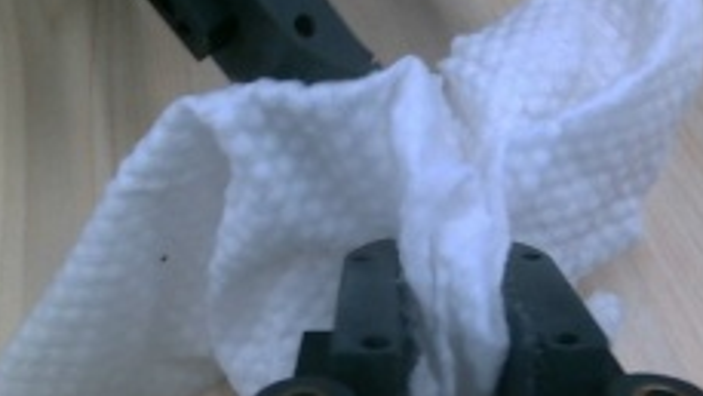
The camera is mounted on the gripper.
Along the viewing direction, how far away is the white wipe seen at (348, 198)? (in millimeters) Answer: Its depth is about 85 millimeters.
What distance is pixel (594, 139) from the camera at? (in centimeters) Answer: It's 9 centimeters away.
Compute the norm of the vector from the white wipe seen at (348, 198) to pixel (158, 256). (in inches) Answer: Roughly 1 inch in a straight line.
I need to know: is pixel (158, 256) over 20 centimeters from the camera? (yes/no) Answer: no
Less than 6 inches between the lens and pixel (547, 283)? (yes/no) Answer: yes
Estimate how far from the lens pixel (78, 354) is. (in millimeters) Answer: That's 96 millimeters.
